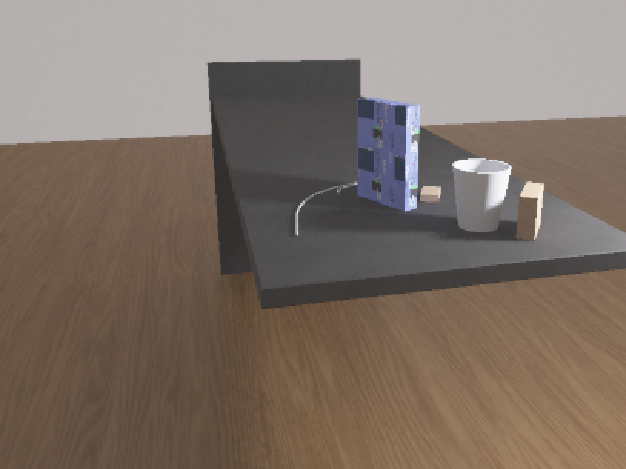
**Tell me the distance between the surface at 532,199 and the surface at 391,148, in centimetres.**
26.4

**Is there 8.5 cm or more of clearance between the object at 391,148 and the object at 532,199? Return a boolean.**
true

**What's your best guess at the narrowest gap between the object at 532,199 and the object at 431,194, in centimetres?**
16.3

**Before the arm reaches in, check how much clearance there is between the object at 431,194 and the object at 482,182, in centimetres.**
9.8

